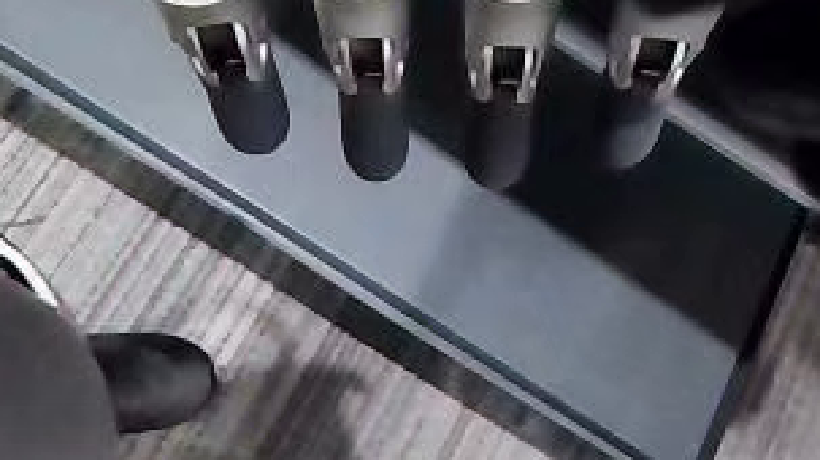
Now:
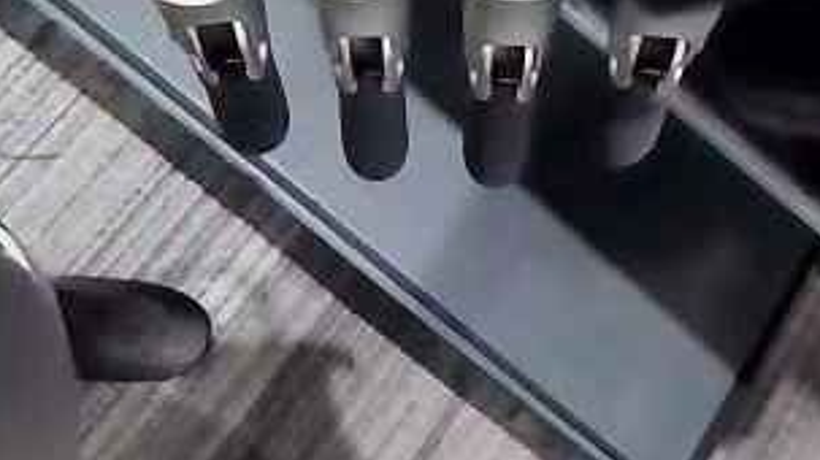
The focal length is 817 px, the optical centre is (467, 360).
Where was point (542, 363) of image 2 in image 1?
[544, 367]
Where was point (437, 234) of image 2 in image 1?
[430, 249]
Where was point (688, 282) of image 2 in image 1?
[679, 269]
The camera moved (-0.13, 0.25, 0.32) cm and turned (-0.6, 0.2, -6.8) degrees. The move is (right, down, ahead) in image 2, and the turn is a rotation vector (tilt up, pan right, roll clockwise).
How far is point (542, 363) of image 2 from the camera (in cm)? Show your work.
Match in image 1: (544, 367)
Lens distortion: small
Without the rotation = (544, 367) rotated by (0.6, -0.2, 6.8) degrees = (540, 367)
Parallax in y = 367 - 363 = 4 px, too small to triangulate
Depth by eye ≈ 52.0 cm
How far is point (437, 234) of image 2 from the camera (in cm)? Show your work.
Match in image 1: (430, 249)
Lens distortion: small
Without the rotation = (430, 249) rotated by (0.6, -0.2, 6.8) degrees = (441, 237)
Parallax in x = 441 - 437 = 4 px, too small to triangulate
Depth by eye ≈ 50.7 cm
